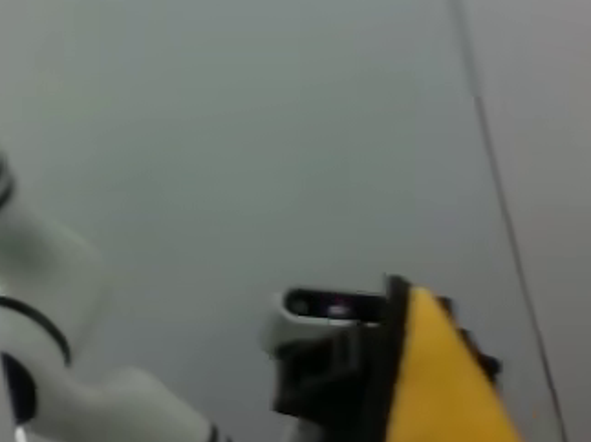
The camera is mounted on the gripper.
1. How far back from the lens is the surface at (224, 99)? I need it in meters.
0.820 m, roughly.
2. So how far is the surface at (193, 19) from the surface at (496, 150)? I need it in meters.
Around 0.248 m.
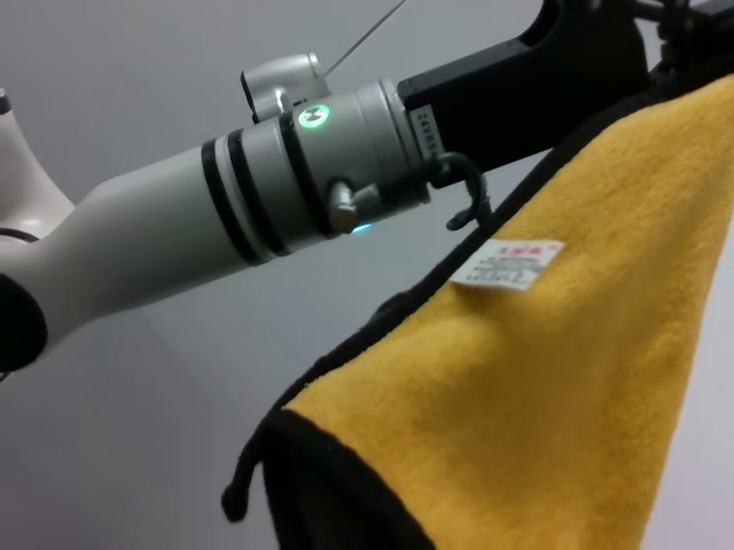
3. How far back from the lens is the surface at (220, 422)? I need it in meters.
0.643 m, roughly.
4. So how far is the surface at (106, 45) from the surface at (120, 425)? I need it in meters.
Around 0.314 m.
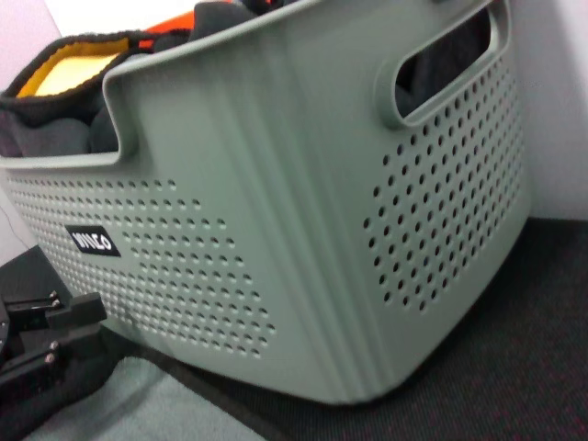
5. How far back from the lens is the storage box at (303, 211)? I need it in meters.
0.274 m, roughly.
6. So how far is the towel at (139, 404) from the surface at (402, 35)? I need it in meters.
Around 0.318 m.
